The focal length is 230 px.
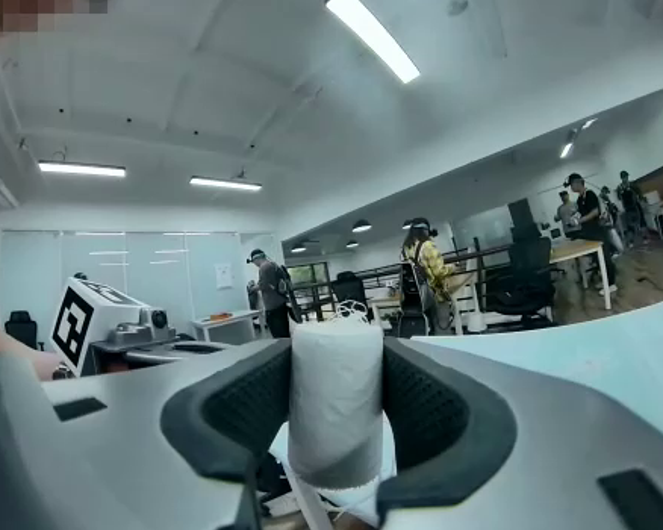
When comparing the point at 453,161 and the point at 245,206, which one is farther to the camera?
the point at 245,206

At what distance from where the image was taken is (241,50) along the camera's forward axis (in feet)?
5.976

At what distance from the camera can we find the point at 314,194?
4619mm

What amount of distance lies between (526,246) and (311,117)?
3.562 metres

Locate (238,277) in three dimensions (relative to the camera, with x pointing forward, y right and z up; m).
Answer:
(4.643, -1.937, -0.300)

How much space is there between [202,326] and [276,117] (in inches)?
136.50

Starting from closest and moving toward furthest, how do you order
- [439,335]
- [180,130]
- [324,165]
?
[439,335] → [180,130] → [324,165]

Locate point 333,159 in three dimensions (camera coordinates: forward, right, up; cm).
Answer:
(408.1, 3.5, 201.7)

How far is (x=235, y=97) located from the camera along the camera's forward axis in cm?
255.3

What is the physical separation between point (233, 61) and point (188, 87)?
734mm

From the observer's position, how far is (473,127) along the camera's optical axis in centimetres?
237.1

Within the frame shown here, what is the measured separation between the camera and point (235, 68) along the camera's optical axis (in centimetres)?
206.3

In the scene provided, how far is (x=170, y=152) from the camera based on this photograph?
3144 millimetres

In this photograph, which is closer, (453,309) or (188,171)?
(453,309)

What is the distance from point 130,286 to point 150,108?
9.269 feet

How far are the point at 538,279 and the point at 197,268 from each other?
5.063m

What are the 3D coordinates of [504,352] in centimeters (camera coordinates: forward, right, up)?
(64.0, 56.4, -30.8)

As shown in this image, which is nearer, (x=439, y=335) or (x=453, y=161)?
(x=439, y=335)

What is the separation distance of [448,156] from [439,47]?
4.854 ft

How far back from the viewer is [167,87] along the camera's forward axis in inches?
79.07

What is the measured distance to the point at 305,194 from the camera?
4.800 m

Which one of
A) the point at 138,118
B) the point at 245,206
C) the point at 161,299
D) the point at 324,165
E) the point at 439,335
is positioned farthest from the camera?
the point at 245,206

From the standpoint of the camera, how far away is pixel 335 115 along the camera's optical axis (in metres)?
3.286
